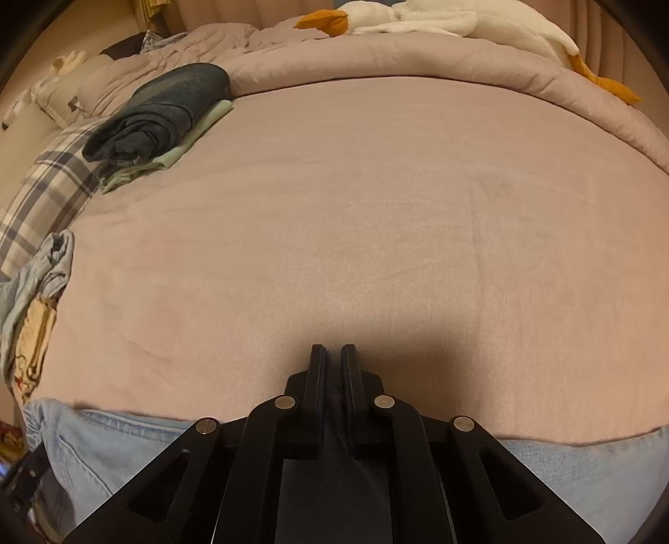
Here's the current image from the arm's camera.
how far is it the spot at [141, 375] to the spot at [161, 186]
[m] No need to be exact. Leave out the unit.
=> 0.23
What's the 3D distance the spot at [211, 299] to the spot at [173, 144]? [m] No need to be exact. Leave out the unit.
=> 0.28
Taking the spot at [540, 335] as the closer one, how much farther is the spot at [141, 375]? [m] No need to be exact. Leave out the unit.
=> 0.03
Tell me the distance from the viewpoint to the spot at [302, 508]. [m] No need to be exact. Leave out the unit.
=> 0.08
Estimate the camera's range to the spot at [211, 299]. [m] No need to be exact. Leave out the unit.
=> 0.14
